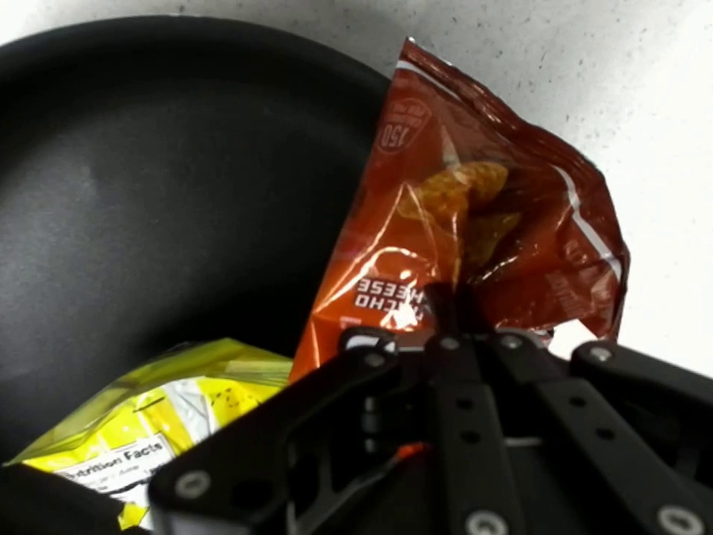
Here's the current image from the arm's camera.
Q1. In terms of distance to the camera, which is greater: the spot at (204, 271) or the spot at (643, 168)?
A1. spot at (643, 168)

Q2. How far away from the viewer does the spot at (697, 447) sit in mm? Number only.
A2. 106

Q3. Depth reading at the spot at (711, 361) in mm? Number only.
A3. 396

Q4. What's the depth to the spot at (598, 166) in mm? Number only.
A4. 307

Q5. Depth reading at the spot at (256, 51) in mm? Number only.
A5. 184

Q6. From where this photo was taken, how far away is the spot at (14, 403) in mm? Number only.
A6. 255

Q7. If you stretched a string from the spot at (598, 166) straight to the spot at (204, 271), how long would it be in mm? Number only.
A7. 223

